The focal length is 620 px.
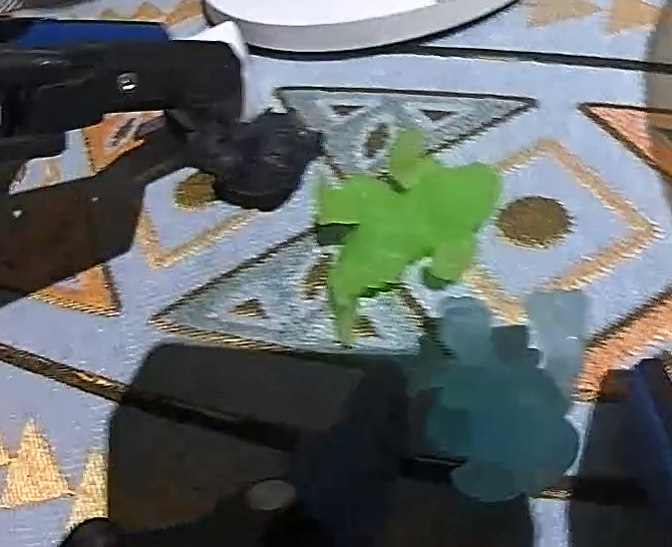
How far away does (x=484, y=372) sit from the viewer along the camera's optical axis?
0.13 m

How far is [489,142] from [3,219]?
176 mm

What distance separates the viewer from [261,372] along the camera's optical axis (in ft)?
0.47

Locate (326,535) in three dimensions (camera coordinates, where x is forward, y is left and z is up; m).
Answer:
(0.080, 0.003, -0.036)

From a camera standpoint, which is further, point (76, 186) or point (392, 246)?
point (76, 186)

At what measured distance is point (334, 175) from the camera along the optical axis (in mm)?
171

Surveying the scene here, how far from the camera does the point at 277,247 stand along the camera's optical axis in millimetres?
163

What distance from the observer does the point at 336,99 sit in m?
0.19

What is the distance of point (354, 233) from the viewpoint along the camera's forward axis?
145 mm

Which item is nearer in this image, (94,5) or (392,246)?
(392,246)

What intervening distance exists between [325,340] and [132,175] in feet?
0.32

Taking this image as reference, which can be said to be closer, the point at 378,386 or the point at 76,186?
the point at 378,386

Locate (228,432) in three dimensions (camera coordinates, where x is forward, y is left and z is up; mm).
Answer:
(139, 26, -36)

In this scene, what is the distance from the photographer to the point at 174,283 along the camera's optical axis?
16.6 centimetres

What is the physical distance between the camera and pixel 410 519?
117mm

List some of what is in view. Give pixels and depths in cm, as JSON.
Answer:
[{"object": "teal toy", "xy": [500, 410], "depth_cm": 12.3}]

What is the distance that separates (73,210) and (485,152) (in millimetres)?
137

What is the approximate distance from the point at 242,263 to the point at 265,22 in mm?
87
